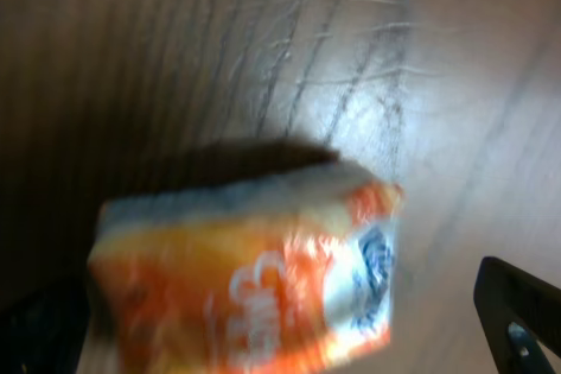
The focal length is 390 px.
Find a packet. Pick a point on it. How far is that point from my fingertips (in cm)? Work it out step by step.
Where the fingertips would meet: at (272, 300), depth ≈ 9.5 cm
Packet: at (241, 268), depth ≈ 8.0 cm
Ahead = object depth - fingertip depth = 8.0 - 9.5 = -1.5 cm
Right of the fingertips ≈ -0.6 cm
Down from the fingertips ≈ -1.2 cm
Total distance = √(ahead² + right² + down²) = √((-1.5)² + (-0.6)² + (-1.2)²) = 2.0 cm
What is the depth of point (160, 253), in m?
0.077
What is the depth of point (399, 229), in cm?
13.5
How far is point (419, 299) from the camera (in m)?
0.149
